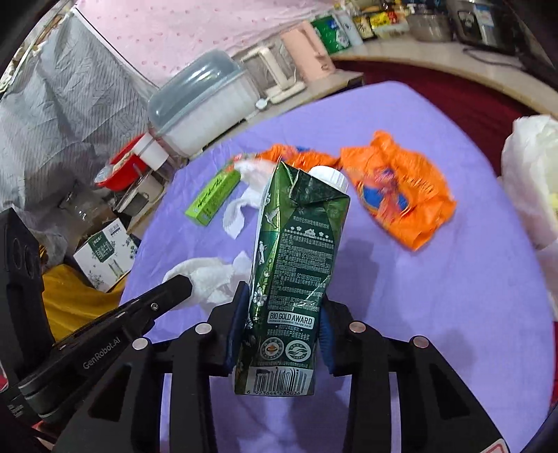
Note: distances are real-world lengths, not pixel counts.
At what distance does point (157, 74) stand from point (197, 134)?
38.0cm

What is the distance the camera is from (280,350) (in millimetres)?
87

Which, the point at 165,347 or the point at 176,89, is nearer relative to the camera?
the point at 165,347

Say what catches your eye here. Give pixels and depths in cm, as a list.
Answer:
- green milk carton (296, 265): 9.5 cm

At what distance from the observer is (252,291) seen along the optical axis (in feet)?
0.32

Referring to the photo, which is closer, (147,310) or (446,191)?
(147,310)

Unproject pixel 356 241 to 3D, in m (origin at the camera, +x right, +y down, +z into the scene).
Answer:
(0.072, 0.007, 0.197)

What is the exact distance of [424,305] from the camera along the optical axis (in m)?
0.13

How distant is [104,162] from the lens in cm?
73.5

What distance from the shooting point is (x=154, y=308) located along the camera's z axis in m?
0.12

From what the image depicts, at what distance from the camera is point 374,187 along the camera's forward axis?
210 millimetres

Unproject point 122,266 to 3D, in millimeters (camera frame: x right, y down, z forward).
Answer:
(-657, 132, 717)

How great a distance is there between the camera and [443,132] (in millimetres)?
214

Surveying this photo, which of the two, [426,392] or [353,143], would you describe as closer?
[426,392]

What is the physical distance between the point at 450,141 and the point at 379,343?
0.929 feet

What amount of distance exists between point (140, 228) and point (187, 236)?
1.869 ft

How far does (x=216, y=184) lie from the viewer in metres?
0.35

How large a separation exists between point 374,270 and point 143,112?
101.8 cm
